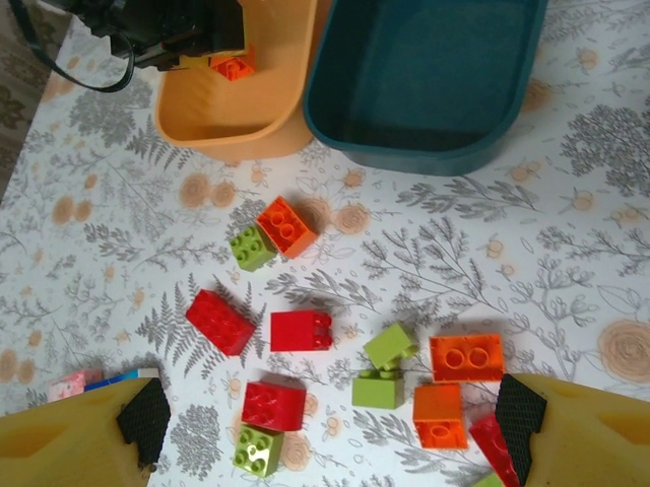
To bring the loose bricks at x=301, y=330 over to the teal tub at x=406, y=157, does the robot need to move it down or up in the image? up
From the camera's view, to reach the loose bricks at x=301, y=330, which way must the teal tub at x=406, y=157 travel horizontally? left
